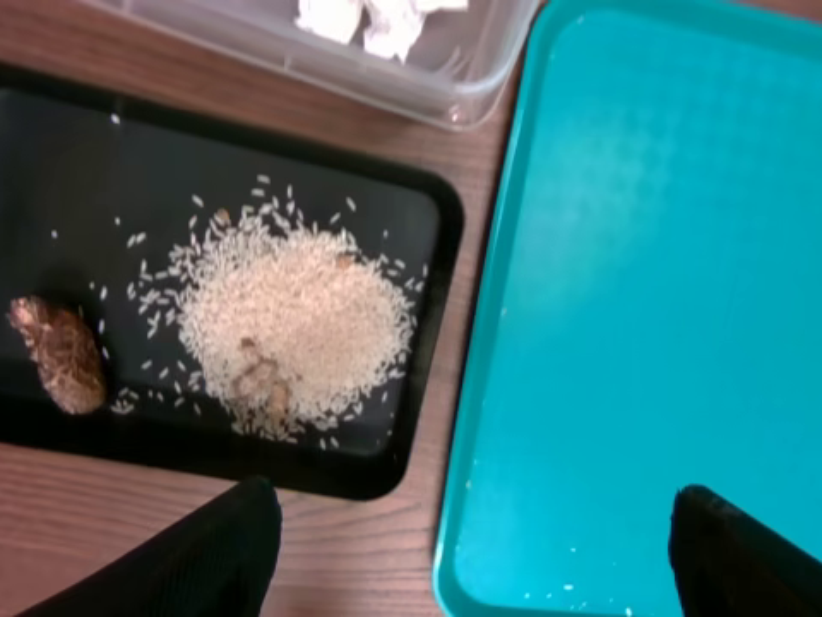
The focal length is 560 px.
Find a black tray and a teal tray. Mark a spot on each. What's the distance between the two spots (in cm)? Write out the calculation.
Black tray: pixel (48, 168), depth ≈ 29.7 cm
Teal tray: pixel (747, 155), depth ≈ 34.7 cm
Difference across the image ≈ 40.1 cm
Depth difference = 34.7 - 29.7 = 5.0 cm
Total distance = √(difference across the image² + depth difference²) = √(40.1² + 5.0²) = 40.4 cm
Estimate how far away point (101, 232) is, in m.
0.305
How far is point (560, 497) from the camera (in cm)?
36.9
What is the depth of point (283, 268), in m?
0.319
